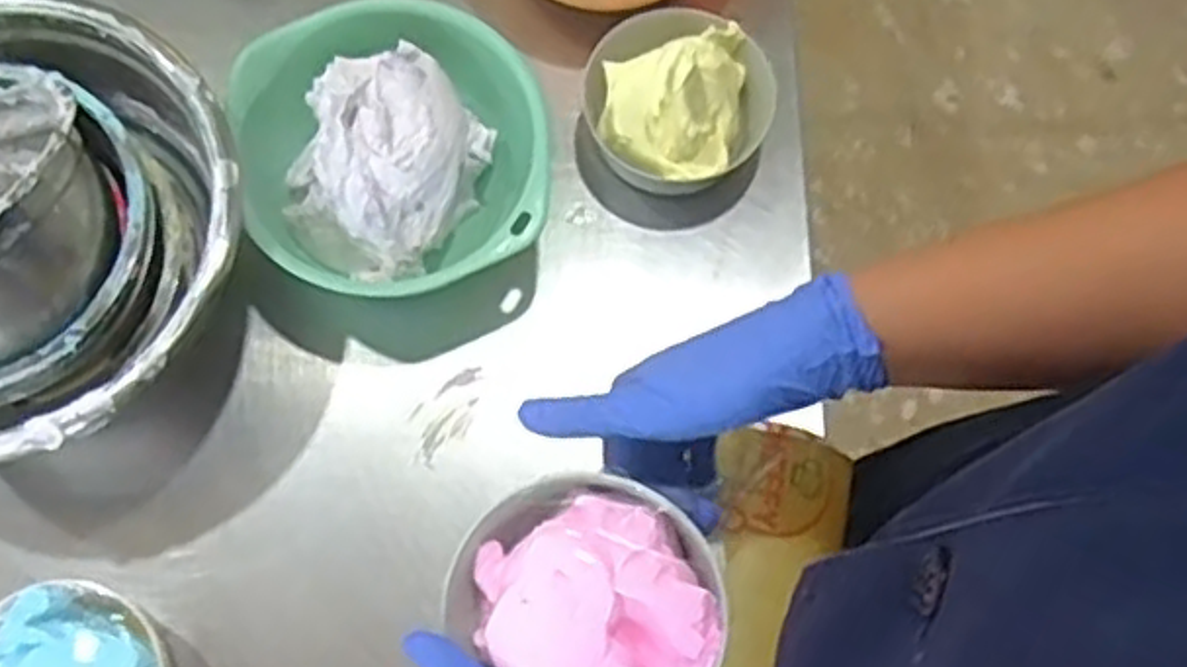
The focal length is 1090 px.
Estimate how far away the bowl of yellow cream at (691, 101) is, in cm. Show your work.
Opposite edges: (584, 101), (775, 101)
Real size: about 12.0 cm
Apparent size = 775 - 584 = 191 px
Depth = focal length * real size / apparent size = 1090 * 12.0 / 191 = 68.5 cm
